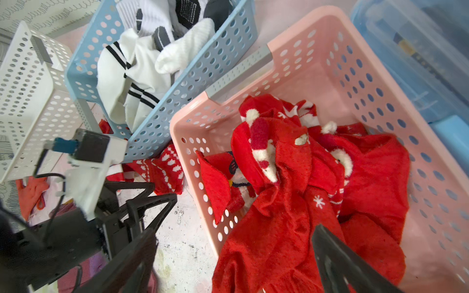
Could you estimate the x, y, z coordinates of the white sock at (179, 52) relative to the camera? I'd like them in centimeters, and the axes are x right, y down, z forward.
=> (-6.2, -10.0, 19.4)
